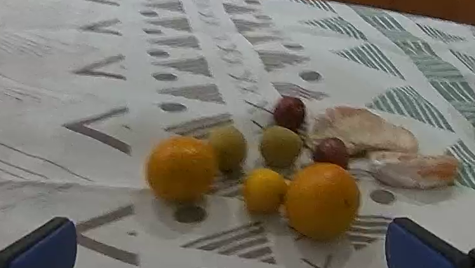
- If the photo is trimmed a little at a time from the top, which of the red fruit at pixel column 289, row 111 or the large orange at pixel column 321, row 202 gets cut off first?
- the red fruit
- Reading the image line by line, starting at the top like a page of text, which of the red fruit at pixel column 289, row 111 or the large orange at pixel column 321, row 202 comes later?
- the large orange
